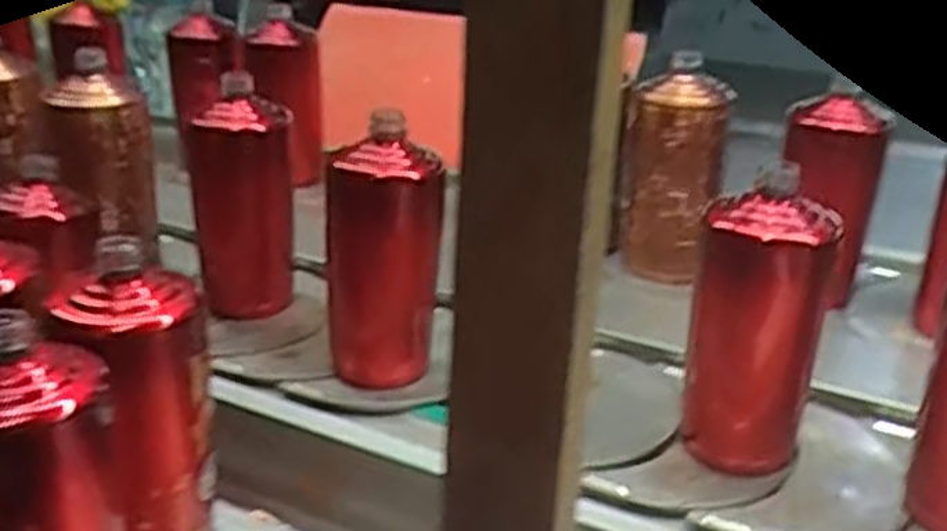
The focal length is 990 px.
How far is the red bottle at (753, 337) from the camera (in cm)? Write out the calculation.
Edges: (786, 161), (718, 471)
True size ≈ 19.8 cm
Size in pixels = √((786 − 718)² + (471 − 161)²) = 317 px
Depth = focal length × true size ÷ size in pixels = 990 × 19.8 ÷ 317 = 61.8 cm
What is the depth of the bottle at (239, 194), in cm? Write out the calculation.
Edges: (236, 70), (244, 319)
True size ≈ 19.8 cm
Size in pixels = √((244 − 236)² + (319 − 70)²) = 249 px
Depth = focal length × true size ÷ size in pixels = 990 × 19.8 ÷ 249 = 78.7 cm
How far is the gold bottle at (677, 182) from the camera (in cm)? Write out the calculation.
Edges: (694, 50), (652, 281)
True size ≈ 20.2 cm
Size in pixels = √((694 − 652)² + (281 − 50)²) = 235 px
Depth = focal length × true size ÷ size in pixels = 990 × 20.2 ÷ 235 = 85.1 cm
